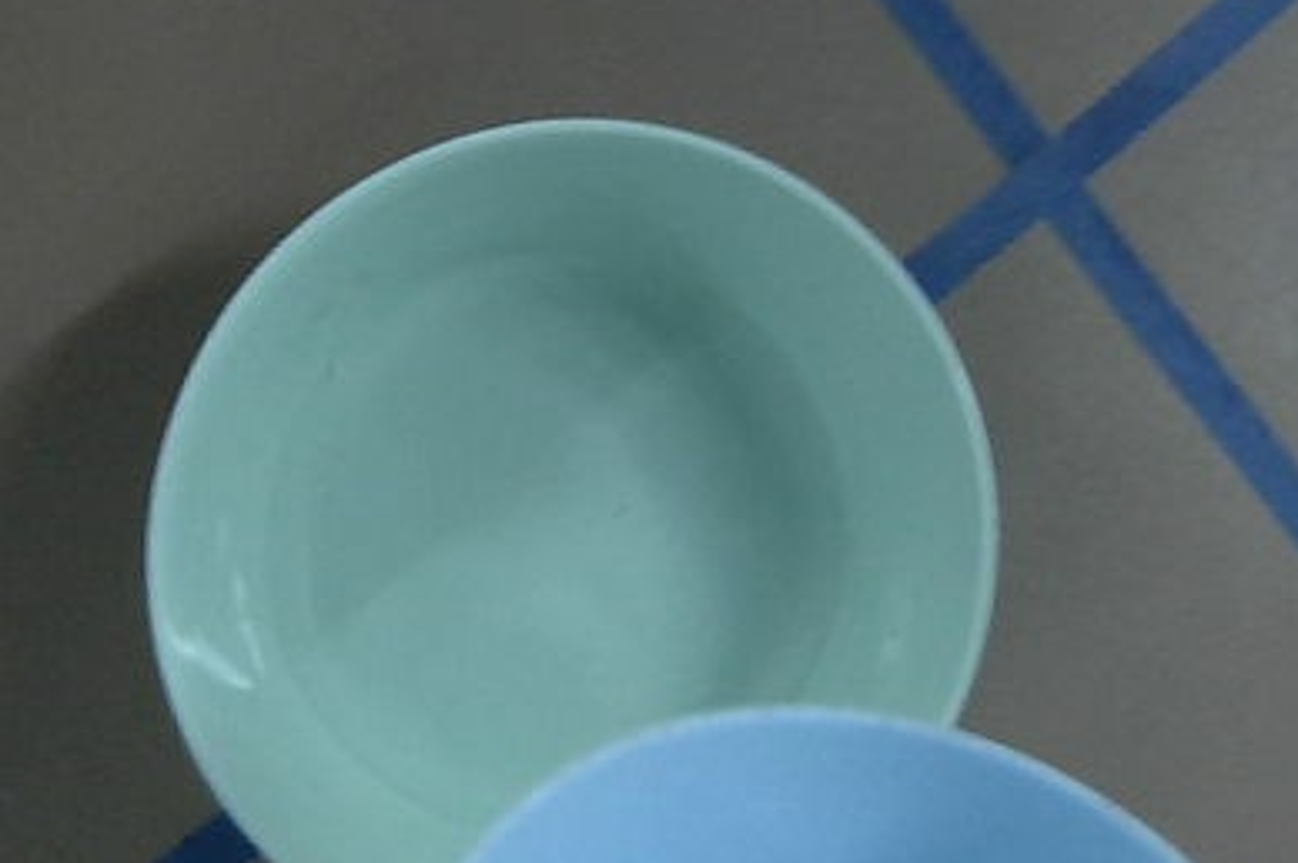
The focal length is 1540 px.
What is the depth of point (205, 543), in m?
0.224
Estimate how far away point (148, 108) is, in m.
0.258
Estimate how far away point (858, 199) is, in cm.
27.5
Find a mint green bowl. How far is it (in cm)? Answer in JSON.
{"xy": [580, 443], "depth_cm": 25.9}
